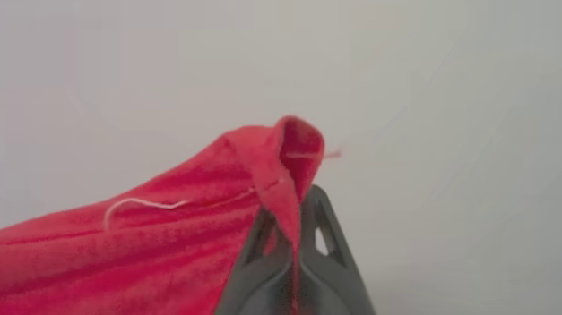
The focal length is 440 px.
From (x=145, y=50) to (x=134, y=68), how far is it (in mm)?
17

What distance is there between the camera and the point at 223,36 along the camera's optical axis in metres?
0.334

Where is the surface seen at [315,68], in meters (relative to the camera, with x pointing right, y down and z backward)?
(0.028, -0.070, -0.336)

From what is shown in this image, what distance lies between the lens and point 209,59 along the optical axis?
34.1 centimetres

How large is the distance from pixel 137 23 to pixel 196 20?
0.047 meters

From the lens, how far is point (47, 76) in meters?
0.352

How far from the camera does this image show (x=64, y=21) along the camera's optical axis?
0.340 meters

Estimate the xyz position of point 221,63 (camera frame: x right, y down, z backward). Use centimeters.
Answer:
(-4.6, -7.4, -34.1)

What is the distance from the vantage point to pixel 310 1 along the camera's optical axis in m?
0.320

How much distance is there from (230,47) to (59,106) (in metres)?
0.152

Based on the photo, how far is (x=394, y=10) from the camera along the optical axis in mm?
321

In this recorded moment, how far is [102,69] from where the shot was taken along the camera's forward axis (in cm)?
34.8

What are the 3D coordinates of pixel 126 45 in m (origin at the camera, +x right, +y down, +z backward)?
(-0.121, -0.089, -0.342)

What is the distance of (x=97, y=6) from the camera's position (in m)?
0.335

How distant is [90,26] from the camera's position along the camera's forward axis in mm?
339
